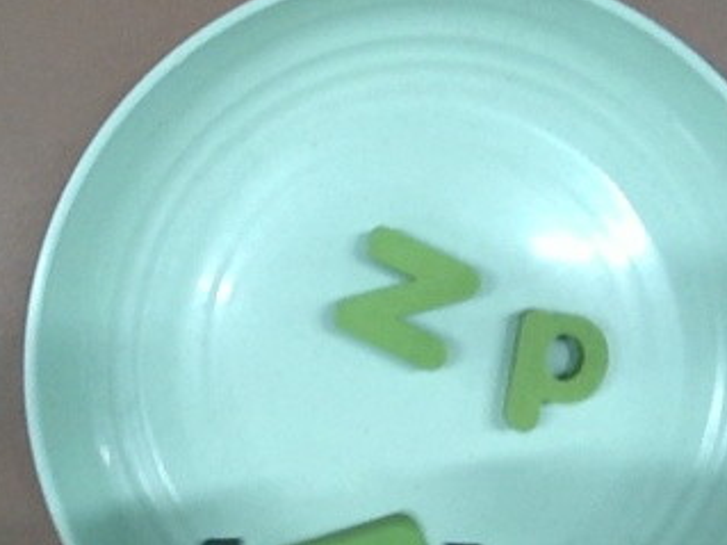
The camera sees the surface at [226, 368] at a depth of 0.233 m.
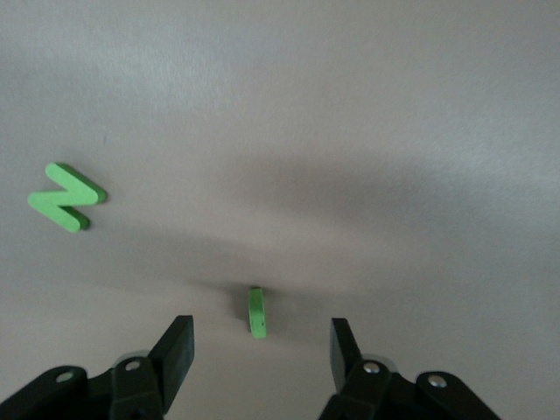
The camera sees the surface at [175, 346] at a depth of 0.132 m.
